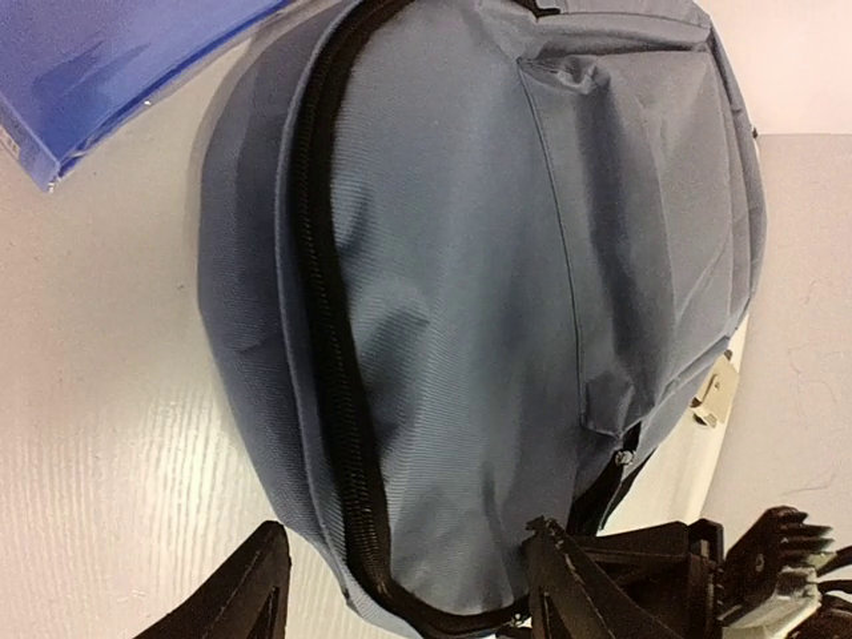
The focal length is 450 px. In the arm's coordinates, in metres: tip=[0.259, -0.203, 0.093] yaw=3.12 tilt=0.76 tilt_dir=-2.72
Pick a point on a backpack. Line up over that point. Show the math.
Backpack: at (481, 253)
Spot straight below the gripper: (345, 490)
Gap right in the image ≈ 0.092 m
Gap up in the image ≈ 0.061 m
Image right, in the arm's axes = (cos(yaw), sin(yaw)) = (cos(3.12), sin(3.12)) = (-1.000, 0.022)
Image up, in the arm's axes = (-sin(yaw), cos(yaw)) = (-0.022, -1.000)
Move = gap right * image right + gap up * image up = 0.092 * (-1.000, 0.022) + 0.061 * (-0.022, -1.000) = (-0.093, -0.059) m
Target = tip + move = (0.259, -0.203) + (-0.093, -0.059) = (0.166, -0.262) m
Length of the move = sqrt((-0.093)^2 + (-0.059)^2) = 0.110 m
Already lined up (within 0.02 m)? 0.110 >= 0.02, so no
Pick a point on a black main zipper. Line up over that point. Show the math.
Black main zipper: at (341, 398)
Spot straight below the gripper: (345, 490)
Gap right in the image ≈ 0.003 m
Gap up in the image ≈ 0.025 m
Image right, in the arm's axes = (cos(yaw), sin(yaw)) = (cos(3.12), sin(3.12)) = (-1.000, 0.022)
Image up, in the arm's axes = (-sin(yaw), cos(yaw)) = (-0.022, -1.000)
Move = gap right * image right + gap up * image up = 0.003 * (-1.000, 0.022) + 0.025 * (-0.022, -1.000) = (-0.004, -0.025) m
Target = tip + move = (0.259, -0.203) + (-0.004, -0.025) = (0.255, -0.228) m
Length of the move = sqrt((-0.004)^2 + (-0.025)^2) = 0.025 m
Already lined up (within 0.02 m)? 0.025 >= 0.02, so no
